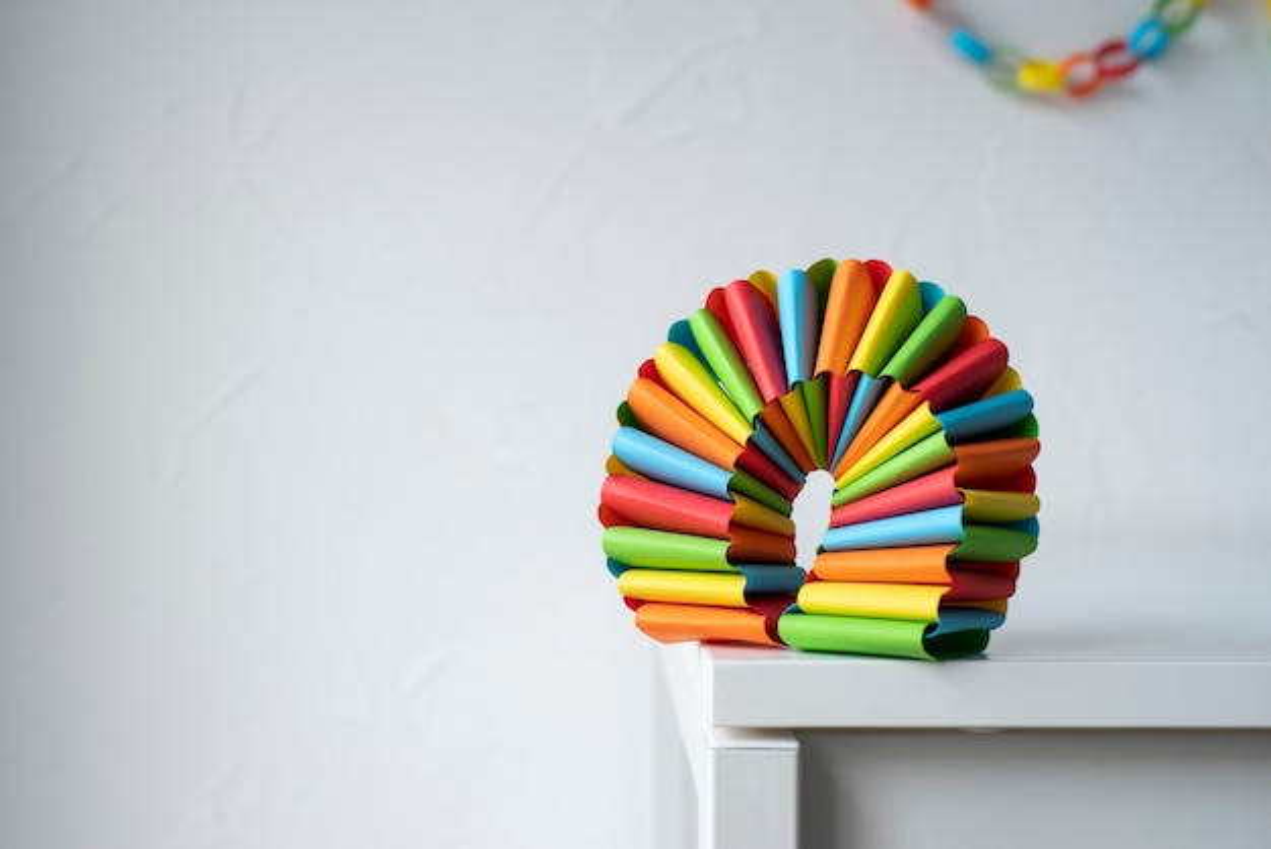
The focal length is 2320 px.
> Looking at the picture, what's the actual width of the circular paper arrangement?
19.0 cm.
